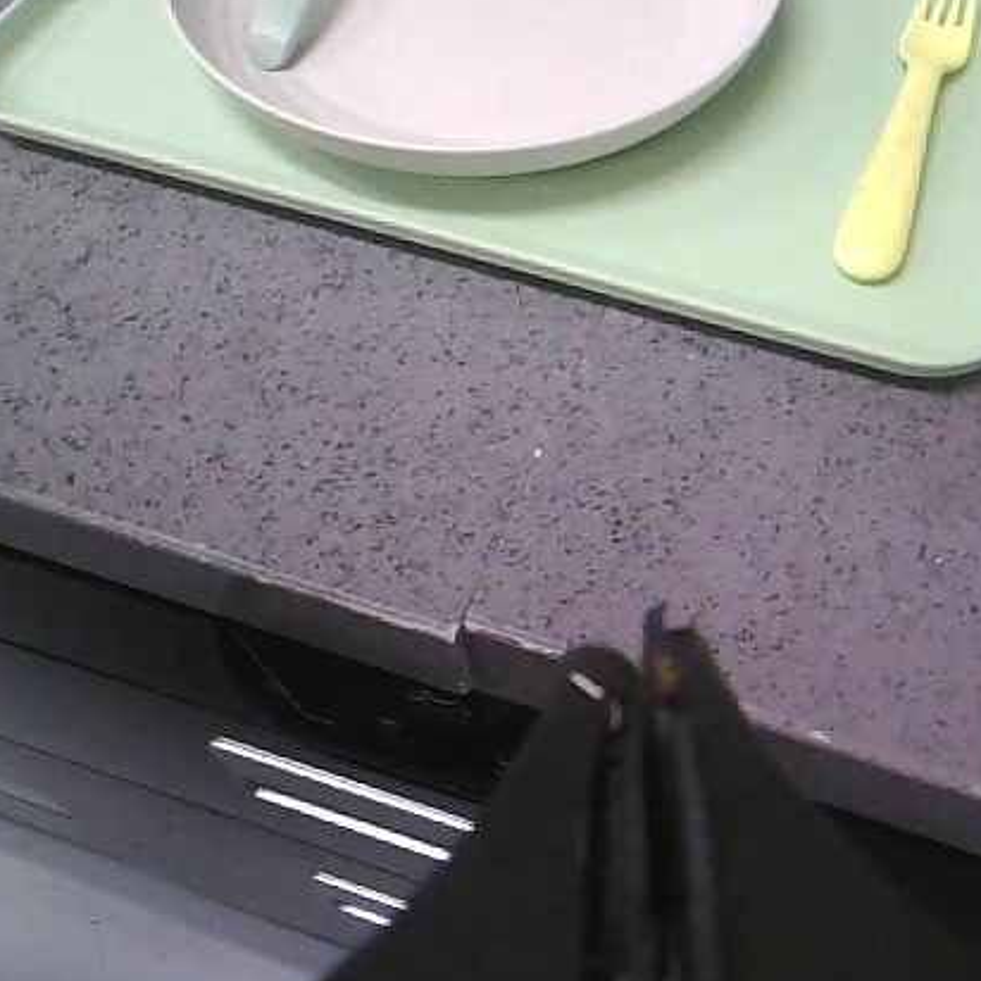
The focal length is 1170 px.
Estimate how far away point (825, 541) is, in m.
0.326
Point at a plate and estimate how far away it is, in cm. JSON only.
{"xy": [558, 10], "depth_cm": 45.0}
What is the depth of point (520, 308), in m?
0.373
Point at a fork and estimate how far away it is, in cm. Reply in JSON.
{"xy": [939, 34], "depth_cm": 44.8}
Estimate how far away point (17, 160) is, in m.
0.406
